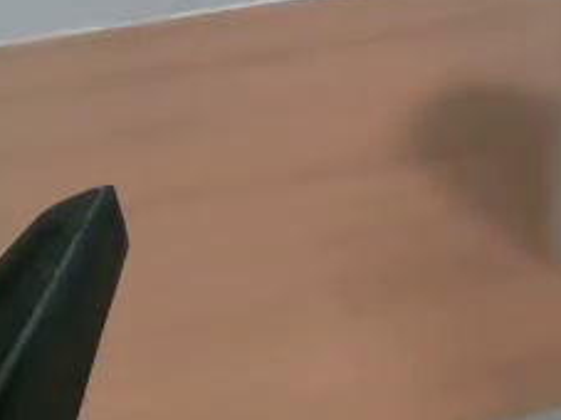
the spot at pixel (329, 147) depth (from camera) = 64.3 cm
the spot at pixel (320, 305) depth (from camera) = 50.5 cm
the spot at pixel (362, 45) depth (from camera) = 77.7 cm
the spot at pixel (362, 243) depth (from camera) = 54.7 cm
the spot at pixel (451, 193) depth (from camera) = 57.7 cm
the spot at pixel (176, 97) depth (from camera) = 73.0 cm
